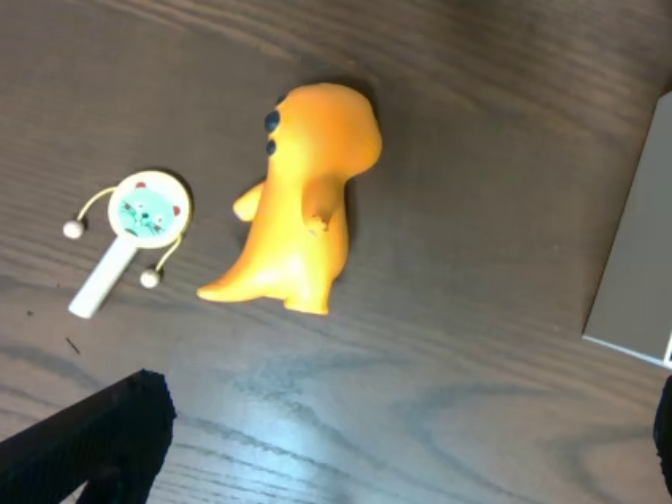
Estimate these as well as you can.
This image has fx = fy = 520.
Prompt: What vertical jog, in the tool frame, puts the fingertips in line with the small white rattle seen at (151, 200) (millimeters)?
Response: Down: 64 millimeters

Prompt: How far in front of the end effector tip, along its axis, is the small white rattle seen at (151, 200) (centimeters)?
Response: 23.3 centimeters

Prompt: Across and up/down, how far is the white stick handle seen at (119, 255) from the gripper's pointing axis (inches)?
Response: Left: 7.2 inches; down: 3.6 inches

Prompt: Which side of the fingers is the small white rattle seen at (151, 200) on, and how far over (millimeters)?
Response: Left: 166 millimeters

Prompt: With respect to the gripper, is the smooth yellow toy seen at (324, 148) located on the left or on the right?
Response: Left

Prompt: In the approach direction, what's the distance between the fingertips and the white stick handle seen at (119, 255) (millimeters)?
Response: 212 millimeters

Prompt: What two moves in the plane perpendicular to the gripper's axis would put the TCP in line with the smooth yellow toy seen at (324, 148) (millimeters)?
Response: Left: 47 millimeters; down: 21 millimeters

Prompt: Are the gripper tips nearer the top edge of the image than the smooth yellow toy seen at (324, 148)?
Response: No

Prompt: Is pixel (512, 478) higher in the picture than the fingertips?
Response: No

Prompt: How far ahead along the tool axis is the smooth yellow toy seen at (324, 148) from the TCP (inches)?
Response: 8.3 inches

